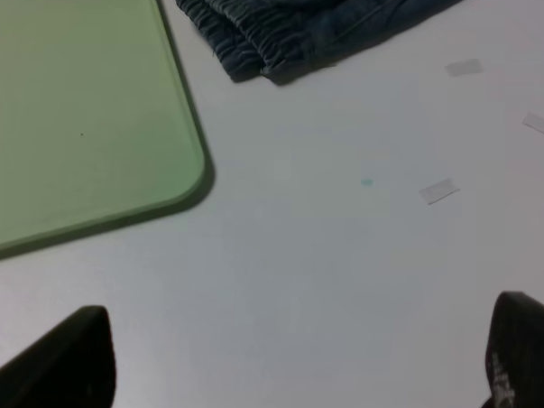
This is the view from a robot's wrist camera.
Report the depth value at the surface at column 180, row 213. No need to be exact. approx. 39 cm
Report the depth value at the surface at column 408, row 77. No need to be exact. approx. 45 cm
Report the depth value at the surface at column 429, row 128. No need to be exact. approx. 42 cm
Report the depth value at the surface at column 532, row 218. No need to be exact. approx. 38 cm
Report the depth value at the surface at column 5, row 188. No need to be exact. approx. 40 cm
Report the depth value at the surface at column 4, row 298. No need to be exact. approx. 36 cm
